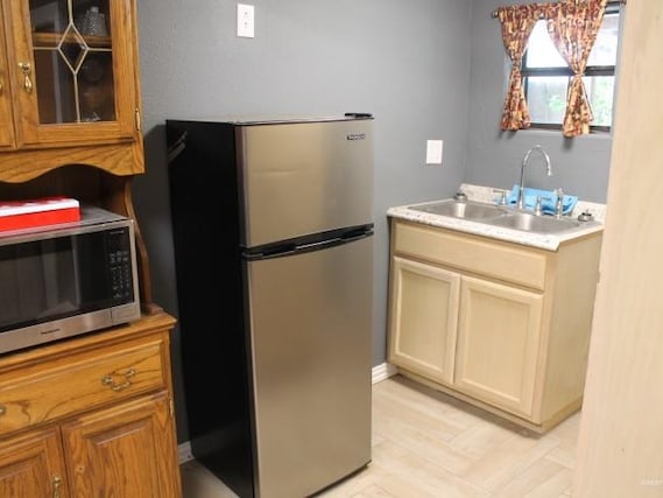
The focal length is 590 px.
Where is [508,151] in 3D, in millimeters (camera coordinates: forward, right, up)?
(3239, 967, 534)

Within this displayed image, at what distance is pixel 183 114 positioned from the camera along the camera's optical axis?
2.30m

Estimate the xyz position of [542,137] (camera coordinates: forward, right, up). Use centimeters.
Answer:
(309, 110, 58)

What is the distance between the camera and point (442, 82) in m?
3.23

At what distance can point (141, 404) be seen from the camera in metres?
1.79

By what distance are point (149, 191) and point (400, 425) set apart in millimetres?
1580

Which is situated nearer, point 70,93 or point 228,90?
point 70,93

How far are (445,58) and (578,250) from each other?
4.25 ft

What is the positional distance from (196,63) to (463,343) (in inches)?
69.1

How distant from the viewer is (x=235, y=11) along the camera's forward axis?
235cm

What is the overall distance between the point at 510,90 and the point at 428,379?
1596 mm

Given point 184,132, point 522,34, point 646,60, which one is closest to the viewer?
point 646,60

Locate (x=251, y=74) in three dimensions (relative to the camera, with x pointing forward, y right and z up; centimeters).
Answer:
(246, -33, 72)

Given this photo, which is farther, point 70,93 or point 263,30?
point 263,30

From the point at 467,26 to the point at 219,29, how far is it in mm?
1570

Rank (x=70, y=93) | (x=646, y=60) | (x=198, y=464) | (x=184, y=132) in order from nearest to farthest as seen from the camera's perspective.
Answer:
(x=646, y=60) → (x=70, y=93) → (x=184, y=132) → (x=198, y=464)

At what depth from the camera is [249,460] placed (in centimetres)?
214

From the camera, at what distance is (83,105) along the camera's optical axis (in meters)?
1.66

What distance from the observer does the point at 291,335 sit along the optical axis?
210cm

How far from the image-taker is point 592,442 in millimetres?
815

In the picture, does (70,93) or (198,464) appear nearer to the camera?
(70,93)

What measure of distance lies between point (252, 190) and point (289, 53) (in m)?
0.93

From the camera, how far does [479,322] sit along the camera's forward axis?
281 cm
